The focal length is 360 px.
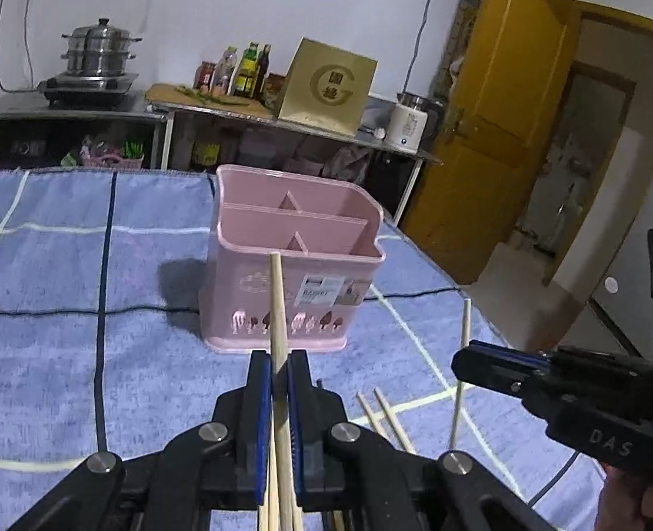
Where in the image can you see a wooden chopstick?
(277, 304)

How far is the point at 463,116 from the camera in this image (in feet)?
4.889

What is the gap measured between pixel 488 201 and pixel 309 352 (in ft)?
6.051

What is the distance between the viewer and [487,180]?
1.780 m

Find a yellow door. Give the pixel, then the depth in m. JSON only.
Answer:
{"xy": [509, 103], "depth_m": 1.540}

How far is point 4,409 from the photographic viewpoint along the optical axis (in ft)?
0.568

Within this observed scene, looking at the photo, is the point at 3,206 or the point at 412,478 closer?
the point at 412,478

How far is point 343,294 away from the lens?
12.91 inches

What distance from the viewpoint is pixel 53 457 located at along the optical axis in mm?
169

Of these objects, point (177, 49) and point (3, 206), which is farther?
point (177, 49)

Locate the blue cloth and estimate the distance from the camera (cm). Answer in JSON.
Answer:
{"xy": [21, 327], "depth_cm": 23.6}

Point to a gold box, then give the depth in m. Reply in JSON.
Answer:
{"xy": [327, 86], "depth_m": 1.166}

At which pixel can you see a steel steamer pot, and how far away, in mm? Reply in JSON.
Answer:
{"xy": [100, 50], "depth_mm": 905}

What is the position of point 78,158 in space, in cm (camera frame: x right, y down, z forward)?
(-86.6, -38.7, 101.9)

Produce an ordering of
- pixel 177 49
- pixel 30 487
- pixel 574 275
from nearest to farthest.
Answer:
1. pixel 30 487
2. pixel 177 49
3. pixel 574 275

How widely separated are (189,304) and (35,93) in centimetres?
131.8

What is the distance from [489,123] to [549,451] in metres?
1.640

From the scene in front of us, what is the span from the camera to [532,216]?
3451 millimetres

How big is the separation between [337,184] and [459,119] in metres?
1.403

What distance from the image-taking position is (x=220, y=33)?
1.290m

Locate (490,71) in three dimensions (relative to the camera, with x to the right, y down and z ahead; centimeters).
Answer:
(79.6, -89.5, 139.4)

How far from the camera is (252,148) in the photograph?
5.003ft

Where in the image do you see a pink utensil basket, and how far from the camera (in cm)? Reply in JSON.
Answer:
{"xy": [295, 262], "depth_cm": 28.8}
